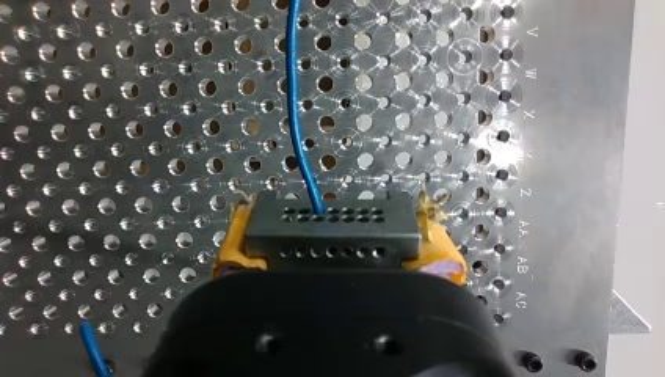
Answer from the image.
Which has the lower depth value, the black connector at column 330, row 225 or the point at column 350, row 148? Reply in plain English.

Of the black connector at column 330, row 225 and the point at column 350, row 148, the lower depth value goes to the black connector at column 330, row 225.

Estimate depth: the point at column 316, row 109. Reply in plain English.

The point at column 316, row 109 is at a depth of 9.5 inches.

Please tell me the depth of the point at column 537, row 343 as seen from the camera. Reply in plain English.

In camera coordinates, the point at column 537, row 343 has a depth of 10.4 inches.

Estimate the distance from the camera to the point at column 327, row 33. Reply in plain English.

The point at column 327, row 33 has a depth from the camera of 9.3 inches.

